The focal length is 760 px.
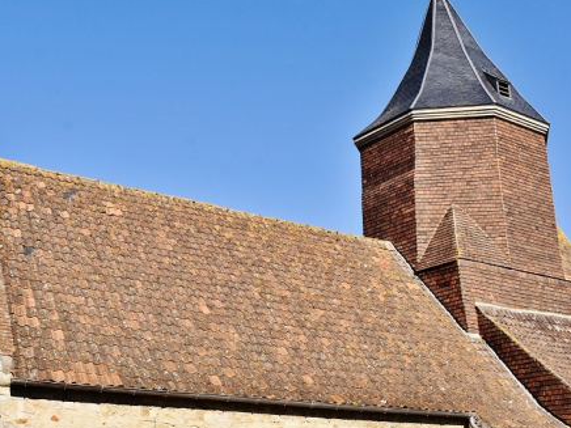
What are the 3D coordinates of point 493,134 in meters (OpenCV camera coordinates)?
(5.05, -1.94, 18.73)

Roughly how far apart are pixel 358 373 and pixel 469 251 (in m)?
5.40

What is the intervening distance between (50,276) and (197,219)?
413cm

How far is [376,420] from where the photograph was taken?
40.3 feet

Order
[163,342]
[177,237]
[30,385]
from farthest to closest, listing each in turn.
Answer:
[177,237] > [163,342] > [30,385]

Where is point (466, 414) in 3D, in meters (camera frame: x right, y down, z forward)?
(3.12, 3.45, 13.03)

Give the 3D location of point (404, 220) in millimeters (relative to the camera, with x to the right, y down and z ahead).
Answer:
(2879, 165, 18545)

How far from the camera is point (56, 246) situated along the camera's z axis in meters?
12.1

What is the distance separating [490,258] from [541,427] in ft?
15.1

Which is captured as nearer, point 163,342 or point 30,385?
point 30,385

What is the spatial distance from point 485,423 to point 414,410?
1453 millimetres

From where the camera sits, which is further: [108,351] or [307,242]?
[307,242]

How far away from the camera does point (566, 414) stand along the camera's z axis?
558 inches

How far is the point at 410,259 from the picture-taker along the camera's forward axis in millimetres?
17952

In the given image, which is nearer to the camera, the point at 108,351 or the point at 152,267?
the point at 108,351

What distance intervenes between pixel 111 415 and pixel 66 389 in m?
0.76

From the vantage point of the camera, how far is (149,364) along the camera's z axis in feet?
35.2

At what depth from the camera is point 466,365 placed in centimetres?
1462

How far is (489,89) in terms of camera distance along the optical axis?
64.5 feet

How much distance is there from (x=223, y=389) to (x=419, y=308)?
6.42m

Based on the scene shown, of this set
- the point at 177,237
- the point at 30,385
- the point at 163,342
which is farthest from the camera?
the point at 177,237

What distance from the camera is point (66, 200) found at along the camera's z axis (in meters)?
13.3

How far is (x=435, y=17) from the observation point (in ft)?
71.0
